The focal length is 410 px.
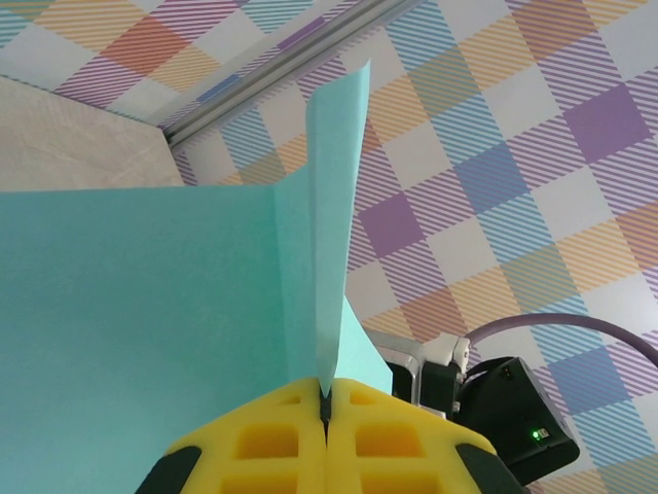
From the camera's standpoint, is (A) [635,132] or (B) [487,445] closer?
(B) [487,445]

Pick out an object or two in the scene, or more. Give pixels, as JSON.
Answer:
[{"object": "paper", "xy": [154, 298]}]

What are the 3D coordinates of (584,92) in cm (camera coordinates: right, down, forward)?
(40.1, -23.9, 61.2)

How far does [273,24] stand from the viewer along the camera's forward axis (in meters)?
0.625

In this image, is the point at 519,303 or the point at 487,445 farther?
the point at 519,303

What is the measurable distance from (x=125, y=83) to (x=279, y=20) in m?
0.251

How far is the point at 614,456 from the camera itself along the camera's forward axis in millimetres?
649

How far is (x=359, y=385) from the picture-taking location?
8.5 cm

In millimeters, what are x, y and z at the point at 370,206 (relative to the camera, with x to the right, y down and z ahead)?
(83, -74, 709)

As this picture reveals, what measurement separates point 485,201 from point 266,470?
2.200 ft

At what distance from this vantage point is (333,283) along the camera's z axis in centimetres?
8.3

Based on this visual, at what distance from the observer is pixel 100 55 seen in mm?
522

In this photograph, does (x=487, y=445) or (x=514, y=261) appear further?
(x=514, y=261)

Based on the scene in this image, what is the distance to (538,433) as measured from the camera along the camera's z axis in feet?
0.785

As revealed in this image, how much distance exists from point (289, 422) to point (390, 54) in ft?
2.369

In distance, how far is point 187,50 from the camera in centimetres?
59.2

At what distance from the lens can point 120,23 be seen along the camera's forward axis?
0.489m

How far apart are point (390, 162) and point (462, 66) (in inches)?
7.49
